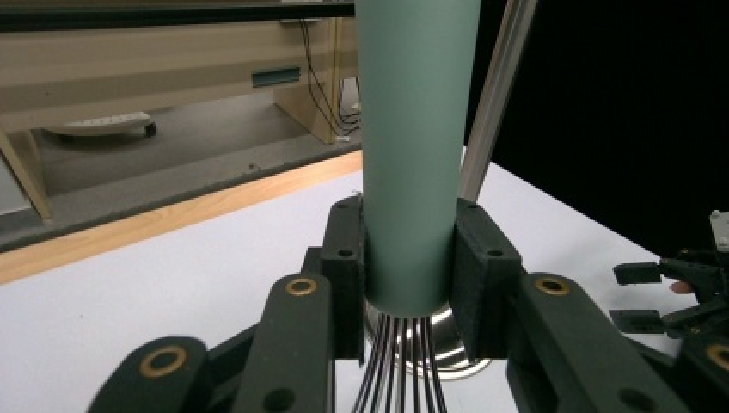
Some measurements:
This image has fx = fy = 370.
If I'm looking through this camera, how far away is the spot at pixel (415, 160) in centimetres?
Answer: The range from the camera to the spot at pixel (415, 160) is 7.7 centimeters.
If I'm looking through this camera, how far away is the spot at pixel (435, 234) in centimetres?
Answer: The range from the camera to the spot at pixel (435, 234) is 8.7 centimeters.
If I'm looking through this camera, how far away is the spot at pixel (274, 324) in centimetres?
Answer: The range from the camera to the spot at pixel (274, 324) is 6.1 centimeters.
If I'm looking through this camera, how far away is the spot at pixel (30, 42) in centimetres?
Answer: The range from the camera to the spot at pixel (30, 42) is 106.4 centimeters.
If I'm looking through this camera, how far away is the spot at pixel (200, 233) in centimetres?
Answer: The range from the camera to the spot at pixel (200, 233) is 44.4 centimeters.
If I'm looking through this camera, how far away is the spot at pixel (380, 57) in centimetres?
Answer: The range from the camera to the spot at pixel (380, 57) is 7.2 centimeters.
